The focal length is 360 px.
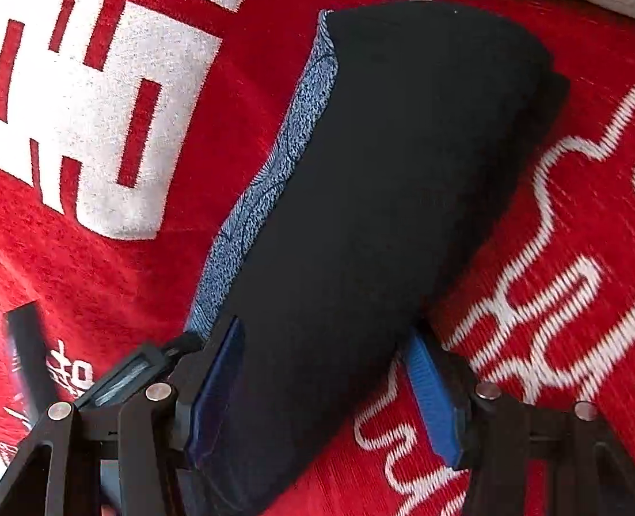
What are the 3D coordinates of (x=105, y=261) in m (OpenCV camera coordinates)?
(-0.190, 0.006, 0.278)

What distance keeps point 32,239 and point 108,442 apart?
29.0 centimetres

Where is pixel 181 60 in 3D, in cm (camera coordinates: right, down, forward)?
(-9.2, -12.9, 19.7)

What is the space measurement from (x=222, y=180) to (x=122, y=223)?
91 millimetres

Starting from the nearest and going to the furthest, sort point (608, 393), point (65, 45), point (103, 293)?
point (608, 393), point (65, 45), point (103, 293)

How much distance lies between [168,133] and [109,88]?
58 mm

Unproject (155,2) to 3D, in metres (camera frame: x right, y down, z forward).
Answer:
(-0.107, -0.164, 0.169)

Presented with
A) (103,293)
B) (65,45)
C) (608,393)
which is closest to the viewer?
(608,393)

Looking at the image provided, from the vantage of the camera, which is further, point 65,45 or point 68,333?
point 68,333

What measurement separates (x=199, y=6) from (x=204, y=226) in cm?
17.4

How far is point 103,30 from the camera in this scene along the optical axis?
0.556ft

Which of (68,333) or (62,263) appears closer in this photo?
(62,263)

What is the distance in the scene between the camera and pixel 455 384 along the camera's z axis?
0.276ft

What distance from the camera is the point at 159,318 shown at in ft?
1.118

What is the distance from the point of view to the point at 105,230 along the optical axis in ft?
0.835

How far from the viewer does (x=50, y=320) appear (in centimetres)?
31.2

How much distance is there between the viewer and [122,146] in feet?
0.733

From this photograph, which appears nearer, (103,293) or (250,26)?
(250,26)

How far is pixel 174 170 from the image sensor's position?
245 millimetres

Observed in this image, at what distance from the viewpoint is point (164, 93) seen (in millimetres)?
208

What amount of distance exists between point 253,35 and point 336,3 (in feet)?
0.204

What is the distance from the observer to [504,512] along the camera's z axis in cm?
4.6

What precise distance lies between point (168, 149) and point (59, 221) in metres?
0.126
